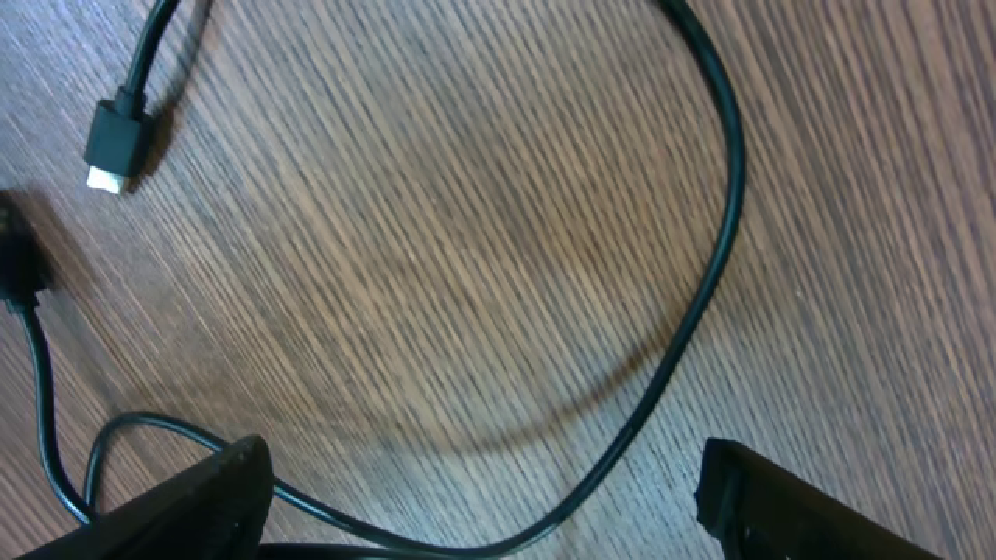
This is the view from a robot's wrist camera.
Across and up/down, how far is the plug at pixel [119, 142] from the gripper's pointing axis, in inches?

Shift 3.4 inches left and 2.0 inches up.

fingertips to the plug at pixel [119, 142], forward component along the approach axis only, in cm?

The plug at pixel [119, 142]: 4.6 centimeters.

